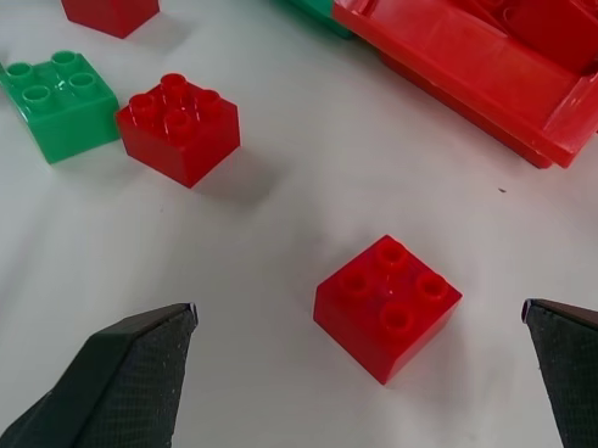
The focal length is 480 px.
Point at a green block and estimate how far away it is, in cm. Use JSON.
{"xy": [63, 100], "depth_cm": 18.7}
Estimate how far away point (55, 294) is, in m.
0.17
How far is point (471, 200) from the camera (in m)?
0.21
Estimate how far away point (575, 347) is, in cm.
8.4
